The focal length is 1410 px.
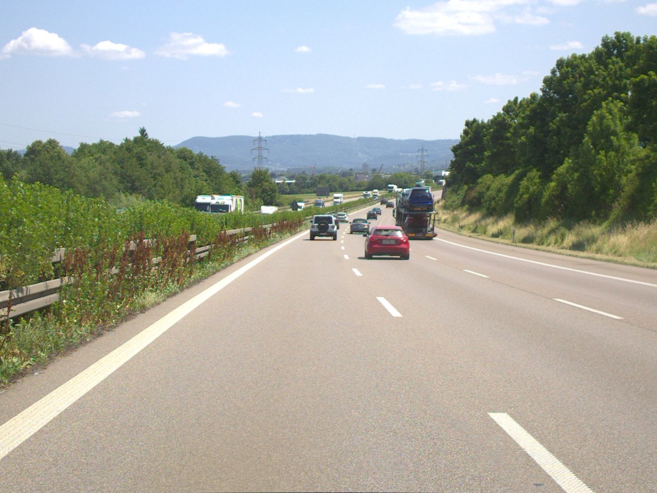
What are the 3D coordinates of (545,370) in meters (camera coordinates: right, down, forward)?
(2.29, 1.30, 14.90)

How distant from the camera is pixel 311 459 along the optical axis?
915 centimetres

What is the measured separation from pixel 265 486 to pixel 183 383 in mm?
5192

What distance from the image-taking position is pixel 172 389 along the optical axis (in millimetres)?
12771

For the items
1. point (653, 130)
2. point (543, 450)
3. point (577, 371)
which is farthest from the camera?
point (653, 130)

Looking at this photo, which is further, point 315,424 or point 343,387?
point 343,387

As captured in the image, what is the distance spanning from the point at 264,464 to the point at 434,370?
5.99m

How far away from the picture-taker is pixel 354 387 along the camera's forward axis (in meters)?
13.1

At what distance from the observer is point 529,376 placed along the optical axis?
1424 centimetres

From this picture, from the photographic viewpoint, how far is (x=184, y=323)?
20734mm

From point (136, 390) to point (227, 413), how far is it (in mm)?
1730

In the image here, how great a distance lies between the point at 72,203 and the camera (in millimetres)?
20288

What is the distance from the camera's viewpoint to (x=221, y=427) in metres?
10.5

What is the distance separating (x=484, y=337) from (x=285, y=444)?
950cm

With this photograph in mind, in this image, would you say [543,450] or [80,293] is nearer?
[543,450]

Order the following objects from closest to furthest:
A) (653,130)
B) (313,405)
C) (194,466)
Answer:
(194,466)
(313,405)
(653,130)

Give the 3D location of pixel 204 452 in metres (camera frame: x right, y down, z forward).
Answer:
(-0.82, 1.35, 9.28)

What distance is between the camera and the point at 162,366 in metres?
14.7

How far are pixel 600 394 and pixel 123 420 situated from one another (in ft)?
14.9

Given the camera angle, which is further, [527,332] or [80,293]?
[527,332]

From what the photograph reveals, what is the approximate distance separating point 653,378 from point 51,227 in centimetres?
796

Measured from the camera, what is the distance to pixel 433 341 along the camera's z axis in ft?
59.9

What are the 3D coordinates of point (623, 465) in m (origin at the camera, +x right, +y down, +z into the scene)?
(1.91, 1.41, 9.15)
